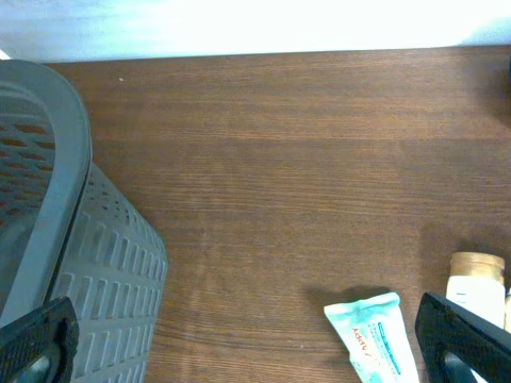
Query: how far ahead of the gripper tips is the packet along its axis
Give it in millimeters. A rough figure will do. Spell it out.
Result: one hundred ninety-two millimetres
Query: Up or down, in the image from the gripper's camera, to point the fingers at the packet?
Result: down
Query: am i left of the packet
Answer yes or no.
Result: yes
